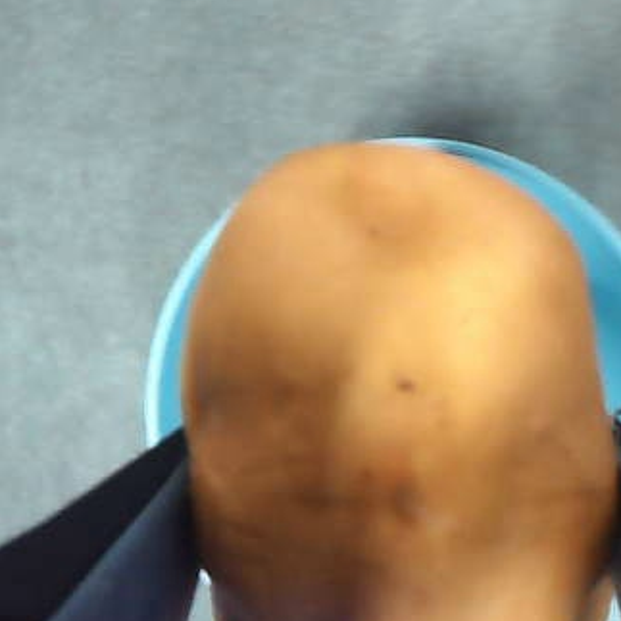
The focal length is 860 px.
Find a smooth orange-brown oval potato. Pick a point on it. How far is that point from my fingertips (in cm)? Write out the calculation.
Where the fingertips would meet: pixel (410, 441), depth ≈ 13.4 cm
Smooth orange-brown oval potato: pixel (406, 464), depth ≈ 9.0 cm
Ahead = object depth - fingertip depth = 9.0 - 13.4 = -4.4 cm
Right of the fingertips ≈ 0.0 cm
Down from the fingertips ≈ -0.6 cm
Distance = sqrt(ahead^2 + right^2 + down^2) = sqrt((-4.4)^2 + 0.0^2 + (-0.6)^2) = 4.4 cm
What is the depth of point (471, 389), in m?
0.092
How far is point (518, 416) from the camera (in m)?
0.095
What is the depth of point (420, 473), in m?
0.090
